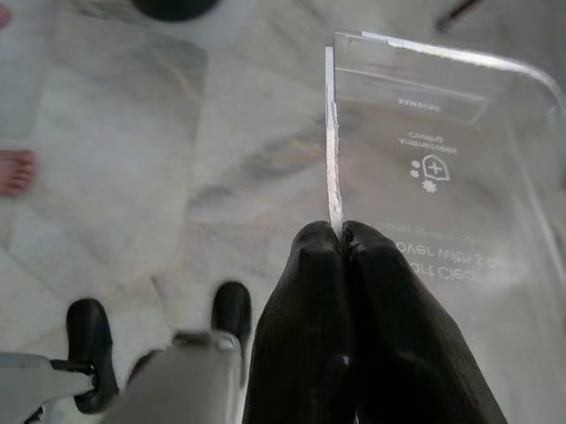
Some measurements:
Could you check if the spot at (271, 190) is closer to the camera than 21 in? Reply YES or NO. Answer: NO
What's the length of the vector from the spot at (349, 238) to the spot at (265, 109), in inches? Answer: 26.5 in
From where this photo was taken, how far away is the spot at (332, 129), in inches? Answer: 4.6 in
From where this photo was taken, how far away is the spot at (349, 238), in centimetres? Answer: 8.1 cm
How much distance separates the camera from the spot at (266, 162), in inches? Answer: 27.5 in
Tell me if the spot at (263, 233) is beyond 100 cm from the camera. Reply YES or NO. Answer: NO
